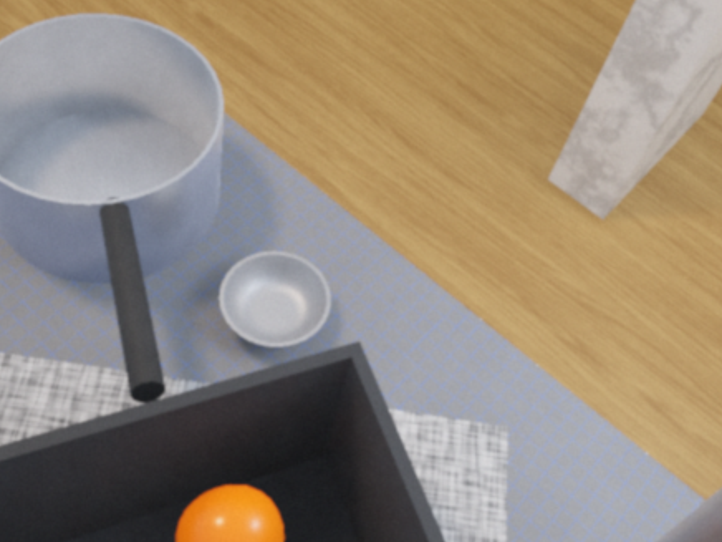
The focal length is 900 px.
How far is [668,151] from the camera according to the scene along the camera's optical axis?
1781 mm

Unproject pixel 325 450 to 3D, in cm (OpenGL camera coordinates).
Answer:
(-2.7, -13.6, -68.9)

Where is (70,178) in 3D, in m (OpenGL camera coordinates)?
(-0.258, 0.082, -0.808)

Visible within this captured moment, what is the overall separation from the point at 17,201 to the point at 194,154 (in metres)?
0.201

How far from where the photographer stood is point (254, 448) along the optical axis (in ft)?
2.064

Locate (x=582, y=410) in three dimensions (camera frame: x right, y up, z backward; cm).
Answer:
(18.6, -11.7, -75.5)

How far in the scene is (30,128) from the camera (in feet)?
2.701

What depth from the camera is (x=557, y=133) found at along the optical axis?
5.797 ft

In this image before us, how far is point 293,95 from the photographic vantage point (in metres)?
1.727

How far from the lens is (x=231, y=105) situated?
66.62 inches

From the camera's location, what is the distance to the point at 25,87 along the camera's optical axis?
786 millimetres

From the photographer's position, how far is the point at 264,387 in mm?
549

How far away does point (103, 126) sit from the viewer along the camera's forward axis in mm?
844
